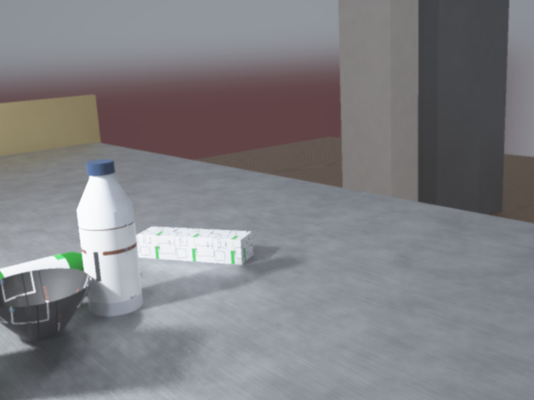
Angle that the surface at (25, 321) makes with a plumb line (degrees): 33
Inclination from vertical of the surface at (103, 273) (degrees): 0
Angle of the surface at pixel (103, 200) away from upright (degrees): 28
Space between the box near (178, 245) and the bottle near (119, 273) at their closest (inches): 5.2
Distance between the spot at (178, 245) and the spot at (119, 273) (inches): 7.3
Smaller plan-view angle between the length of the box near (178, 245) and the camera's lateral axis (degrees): 19
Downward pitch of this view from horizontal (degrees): 13
